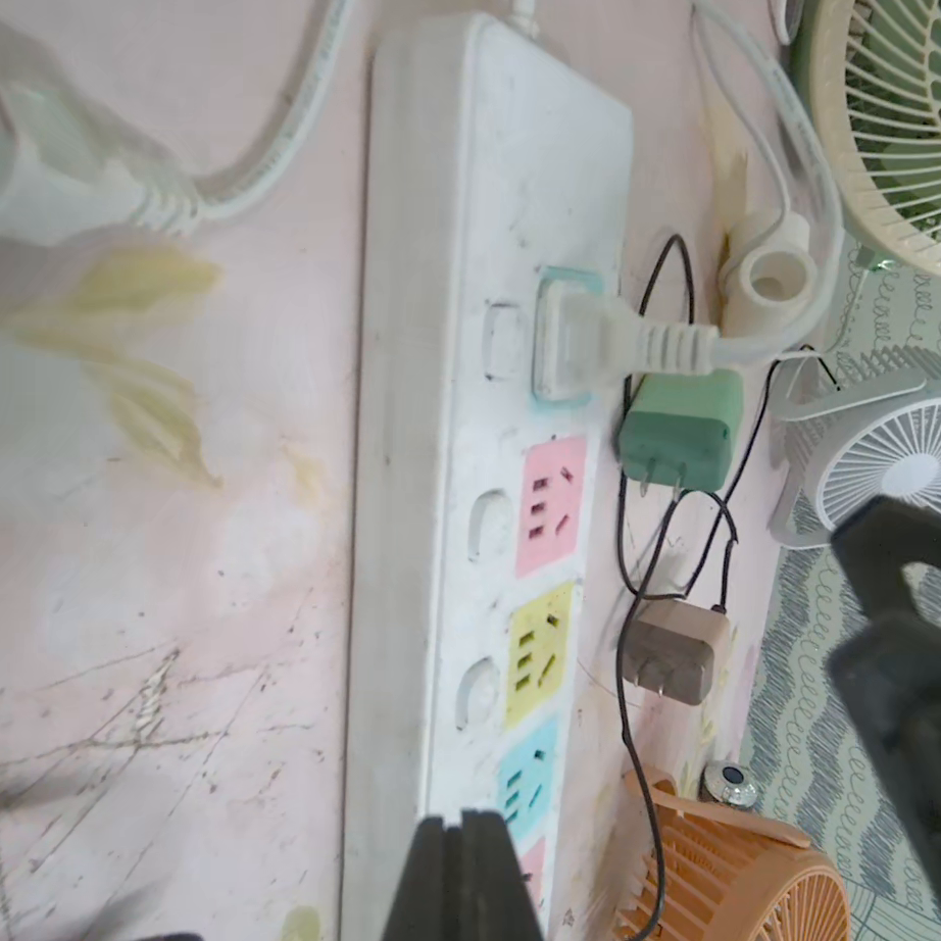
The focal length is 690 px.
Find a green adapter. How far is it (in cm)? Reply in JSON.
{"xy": [686, 415], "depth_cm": 26.7}
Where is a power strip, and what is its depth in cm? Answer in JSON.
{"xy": [502, 147], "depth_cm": 15.1}
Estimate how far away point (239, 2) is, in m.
0.123
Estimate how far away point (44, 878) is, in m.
0.123
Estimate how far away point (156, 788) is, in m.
0.138
